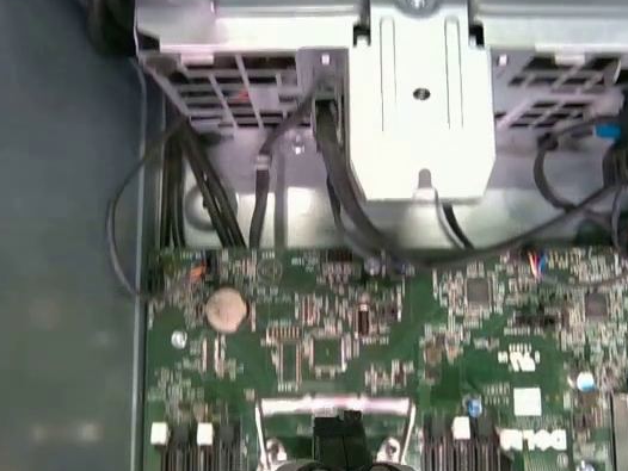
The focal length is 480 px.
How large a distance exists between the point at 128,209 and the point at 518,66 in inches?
6.79

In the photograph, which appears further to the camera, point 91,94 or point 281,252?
point 281,252

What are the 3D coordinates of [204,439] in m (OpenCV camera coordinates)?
(-0.048, 0.090, 0.208)

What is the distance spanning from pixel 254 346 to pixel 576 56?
0.180m

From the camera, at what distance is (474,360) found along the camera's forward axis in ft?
0.750

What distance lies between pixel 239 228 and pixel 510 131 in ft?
0.496

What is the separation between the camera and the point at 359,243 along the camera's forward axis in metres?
0.235

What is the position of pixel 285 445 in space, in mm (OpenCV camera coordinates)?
(-13, 100, 224)

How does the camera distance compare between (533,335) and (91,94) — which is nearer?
(91,94)

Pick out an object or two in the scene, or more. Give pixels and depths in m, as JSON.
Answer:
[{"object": "motherboard", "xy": [326, 342], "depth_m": 0.230}]

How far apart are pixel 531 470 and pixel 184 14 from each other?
24.7 centimetres

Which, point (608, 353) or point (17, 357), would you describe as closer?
point (17, 357)

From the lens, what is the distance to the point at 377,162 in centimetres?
15.5

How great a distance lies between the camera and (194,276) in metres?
0.233

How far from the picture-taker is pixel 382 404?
8.91 inches

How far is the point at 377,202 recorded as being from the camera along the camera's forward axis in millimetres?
157

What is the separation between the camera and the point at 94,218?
18.2 centimetres

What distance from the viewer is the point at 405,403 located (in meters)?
0.226
